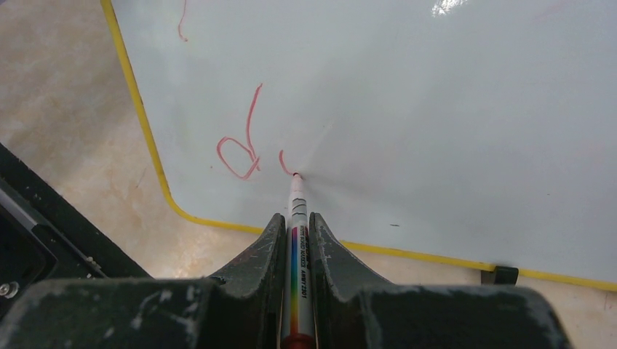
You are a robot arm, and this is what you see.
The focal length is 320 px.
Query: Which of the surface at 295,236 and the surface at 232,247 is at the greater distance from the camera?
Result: The surface at 232,247
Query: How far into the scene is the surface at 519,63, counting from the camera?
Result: Around 14cm
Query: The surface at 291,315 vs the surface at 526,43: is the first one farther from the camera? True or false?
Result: False
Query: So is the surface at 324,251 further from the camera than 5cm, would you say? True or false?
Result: True
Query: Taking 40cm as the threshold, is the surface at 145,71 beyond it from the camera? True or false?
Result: False
